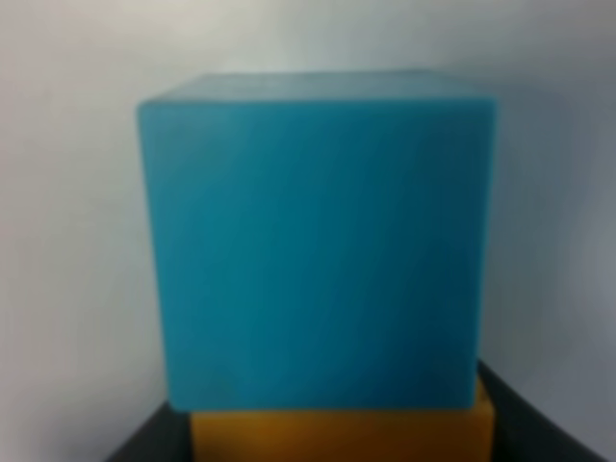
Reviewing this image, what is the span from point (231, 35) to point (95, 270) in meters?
0.059

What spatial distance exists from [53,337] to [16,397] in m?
0.019

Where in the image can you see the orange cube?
(337, 439)

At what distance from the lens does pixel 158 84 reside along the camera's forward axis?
0.118 m

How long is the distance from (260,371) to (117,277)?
0.054 meters

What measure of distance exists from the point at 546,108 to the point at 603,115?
0.012 metres

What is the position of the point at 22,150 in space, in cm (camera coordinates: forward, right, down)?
(12.1, -5.9, -1.7)

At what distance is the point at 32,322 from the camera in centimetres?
13.3

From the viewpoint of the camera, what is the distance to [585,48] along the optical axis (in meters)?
0.118

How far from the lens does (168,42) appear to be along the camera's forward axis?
0.380 feet

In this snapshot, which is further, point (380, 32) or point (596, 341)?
point (596, 341)

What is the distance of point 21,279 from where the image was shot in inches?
5.11

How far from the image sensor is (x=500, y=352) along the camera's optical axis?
0.140 m

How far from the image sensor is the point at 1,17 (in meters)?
0.113

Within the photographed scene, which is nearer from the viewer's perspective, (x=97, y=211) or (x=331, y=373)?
(x=331, y=373)

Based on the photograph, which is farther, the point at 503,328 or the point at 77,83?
the point at 503,328

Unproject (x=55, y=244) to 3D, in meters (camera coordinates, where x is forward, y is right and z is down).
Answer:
(0.127, -0.055, 0.003)

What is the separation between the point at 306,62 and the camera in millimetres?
118
